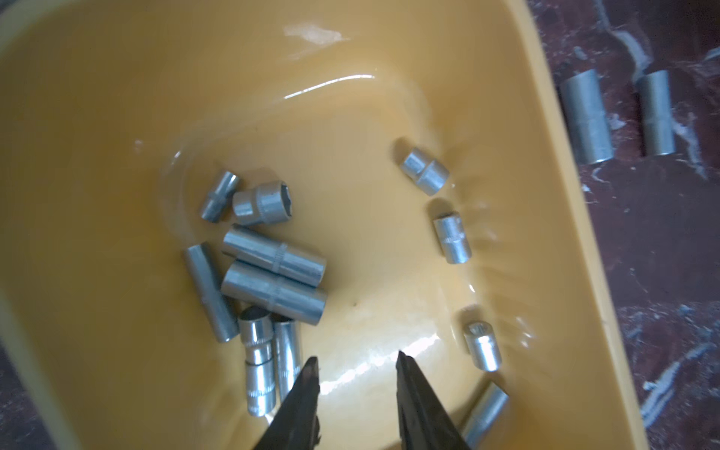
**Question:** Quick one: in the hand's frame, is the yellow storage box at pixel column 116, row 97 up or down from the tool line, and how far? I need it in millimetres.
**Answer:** Move the gripper 85 millimetres up.

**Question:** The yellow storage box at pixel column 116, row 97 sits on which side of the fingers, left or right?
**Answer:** From what I can see, left.

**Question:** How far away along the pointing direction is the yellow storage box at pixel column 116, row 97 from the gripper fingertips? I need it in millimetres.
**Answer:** Around 32 millimetres to go.

